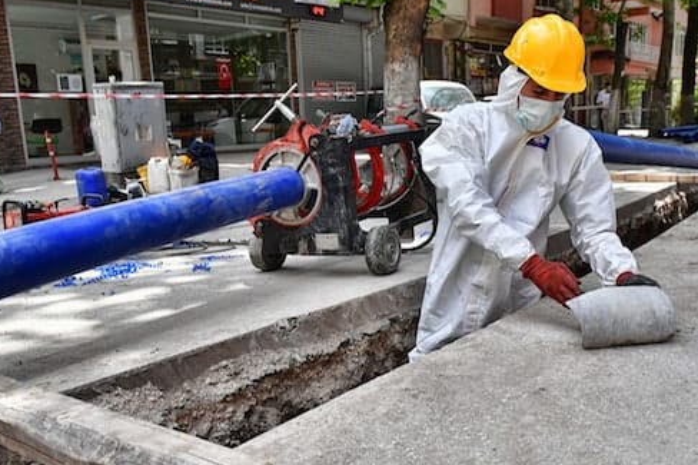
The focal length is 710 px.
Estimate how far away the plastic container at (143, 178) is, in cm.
744.1
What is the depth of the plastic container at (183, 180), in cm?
686.3
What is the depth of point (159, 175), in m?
6.91
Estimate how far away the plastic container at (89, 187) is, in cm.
570.3
